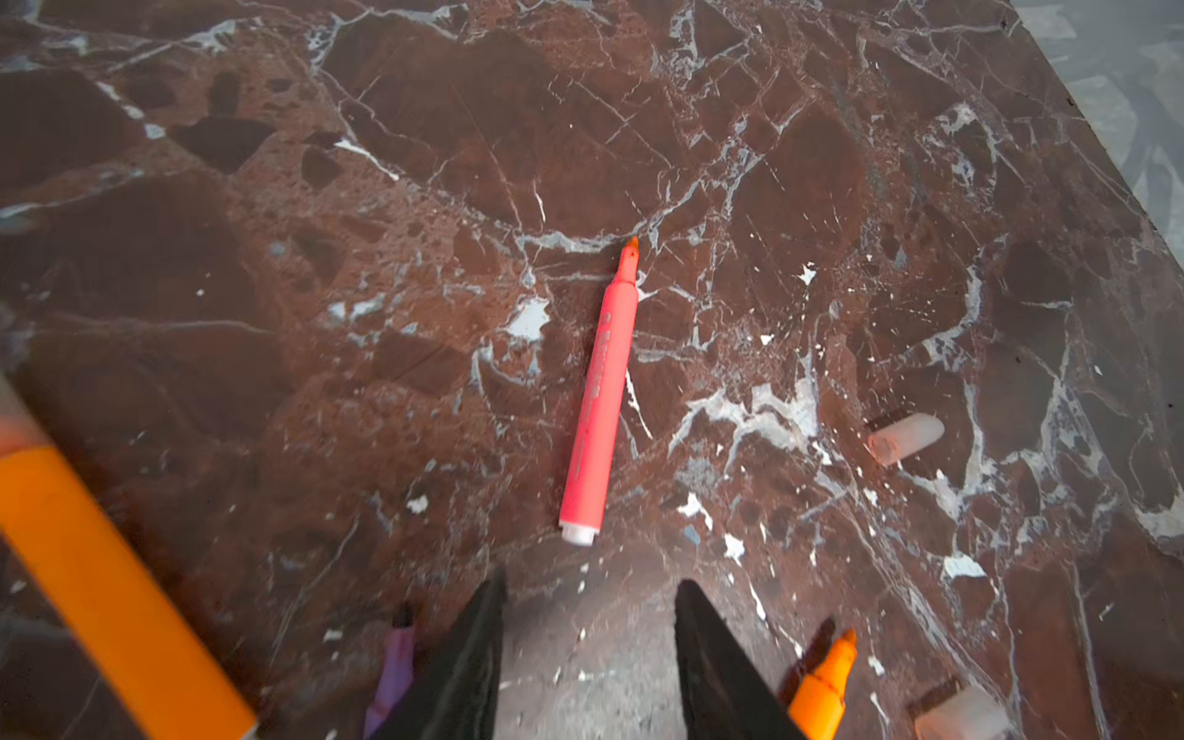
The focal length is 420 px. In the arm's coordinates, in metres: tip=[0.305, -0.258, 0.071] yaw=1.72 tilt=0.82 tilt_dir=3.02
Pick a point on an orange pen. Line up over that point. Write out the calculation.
Orange pen: at (150, 656)
Spot straight below the gripper: (538, 574)
Offset right in the image ≈ -0.104 m
Offset up in the image ≈ -0.015 m
Image right, in the arm's axes = (cos(yaw), sin(yaw)) = (cos(1.72), sin(1.72)) = (-0.149, 0.989)
Image up, in the arm's axes = (-sin(yaw), cos(yaw)) = (-0.989, -0.149)
Move = offset right * image right + offset up * image up = -0.104 * (-0.149, 0.989) + (-0.015) * (-0.989, -0.149) = (0.030, -0.101) m
Goal = tip + move = (0.305, -0.258) + (0.030, -0.101) = (0.335, -0.359) m
Distance to move = sqrt(0.030^2 + (-0.101)^2) = 0.105 m
Lined up before moving (within 0.02 m)? 0.105 >= 0.02, so no
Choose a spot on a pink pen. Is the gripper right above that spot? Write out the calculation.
Pink pen: at (581, 515)
Spot straight below the gripper: (538, 574)
Offset right in the image ≈ 0.012 m
Offset up in the image ≈ 0.018 m
Image right, in the arm's axes = (cos(yaw), sin(yaw)) = (cos(1.72), sin(1.72)) = (-0.149, 0.989)
Image up, in the arm's axes = (-sin(yaw), cos(yaw)) = (-0.989, -0.149)
Move = offset right * image right + offset up * image up = 0.012 * (-0.149, 0.989) + 0.018 * (-0.989, -0.149) = (-0.020, 0.009) m
Goal = tip + move = (0.305, -0.258) + (-0.020, 0.009) = (0.285, -0.249) m
Distance to move = sqrt((-0.020)^2 + 0.009^2) = 0.022 m
Lined up (within 0.02 m)? 0.022 >= 0.02, so no
